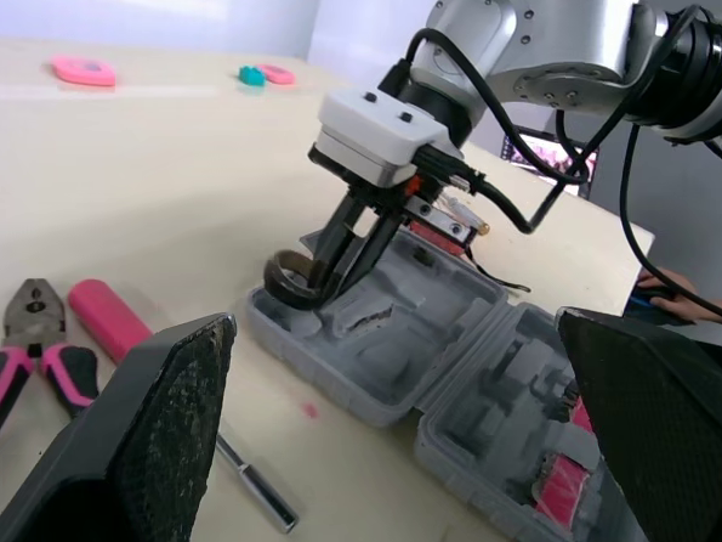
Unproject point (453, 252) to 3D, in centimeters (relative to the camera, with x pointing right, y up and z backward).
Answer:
(8.5, 1.7, -44.2)

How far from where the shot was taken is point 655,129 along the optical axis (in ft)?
0.98

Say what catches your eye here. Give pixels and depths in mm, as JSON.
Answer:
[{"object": "roll", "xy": [288, 280], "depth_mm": 287}]

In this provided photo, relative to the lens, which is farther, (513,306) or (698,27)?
(513,306)

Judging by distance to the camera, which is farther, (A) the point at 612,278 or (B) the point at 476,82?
(A) the point at 612,278

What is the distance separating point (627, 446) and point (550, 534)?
0.543 ft

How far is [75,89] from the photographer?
20.69 inches

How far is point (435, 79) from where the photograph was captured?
0.25m

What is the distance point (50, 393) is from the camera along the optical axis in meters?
0.21

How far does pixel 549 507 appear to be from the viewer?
0.23 meters

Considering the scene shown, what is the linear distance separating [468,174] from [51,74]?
54.8 cm

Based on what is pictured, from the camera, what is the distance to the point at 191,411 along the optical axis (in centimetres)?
7.6

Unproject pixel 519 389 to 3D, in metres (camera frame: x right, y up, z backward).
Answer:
(0.098, -0.073, -0.295)

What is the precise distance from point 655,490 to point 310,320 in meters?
0.23

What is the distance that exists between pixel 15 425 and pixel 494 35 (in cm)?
28.4

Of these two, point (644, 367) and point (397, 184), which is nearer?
point (644, 367)

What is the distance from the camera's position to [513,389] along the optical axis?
294 mm

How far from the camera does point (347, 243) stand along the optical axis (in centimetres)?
28.0
